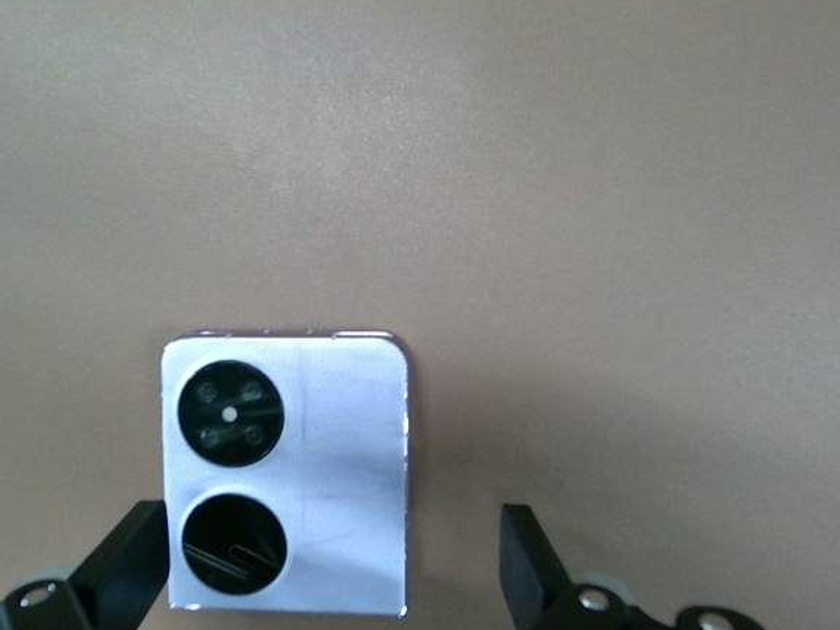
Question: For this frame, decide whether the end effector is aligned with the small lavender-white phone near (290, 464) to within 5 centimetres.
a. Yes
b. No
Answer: a

